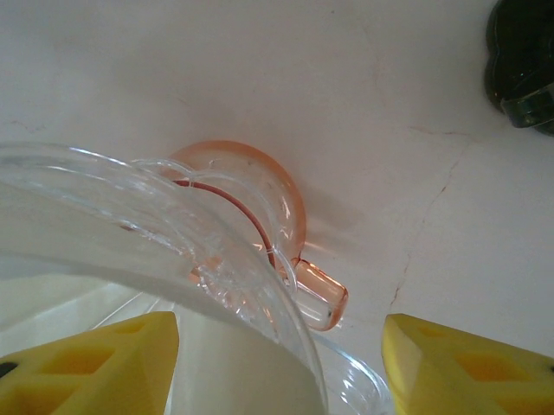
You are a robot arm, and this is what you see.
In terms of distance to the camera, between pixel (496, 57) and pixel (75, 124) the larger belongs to pixel (75, 124).
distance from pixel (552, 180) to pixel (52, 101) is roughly 31.8 cm
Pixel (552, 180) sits 20.6 cm from the camera.
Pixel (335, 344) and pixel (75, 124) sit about 22.9 cm from each other.
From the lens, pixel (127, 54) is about 20.8 cm away.
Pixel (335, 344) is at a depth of 23.7 cm.
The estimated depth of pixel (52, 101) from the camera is 21.7 cm.
